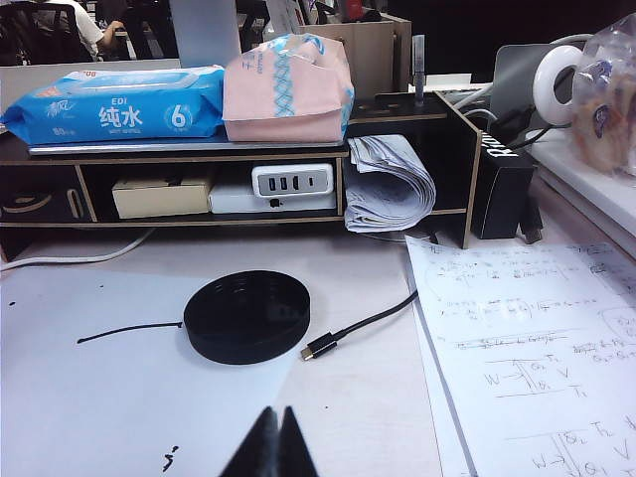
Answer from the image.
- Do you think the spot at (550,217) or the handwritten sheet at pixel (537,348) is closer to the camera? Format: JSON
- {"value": "handwritten sheet at pixel (537,348)"}
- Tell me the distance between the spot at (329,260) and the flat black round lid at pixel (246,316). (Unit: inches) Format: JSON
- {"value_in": 5}
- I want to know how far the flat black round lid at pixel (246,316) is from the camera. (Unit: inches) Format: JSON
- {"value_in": 14}
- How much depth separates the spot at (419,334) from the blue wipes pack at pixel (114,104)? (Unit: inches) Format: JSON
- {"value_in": 2}
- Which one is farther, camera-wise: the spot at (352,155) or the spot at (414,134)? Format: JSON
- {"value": "spot at (414,134)"}
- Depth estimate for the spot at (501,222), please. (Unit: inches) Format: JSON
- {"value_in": 19}
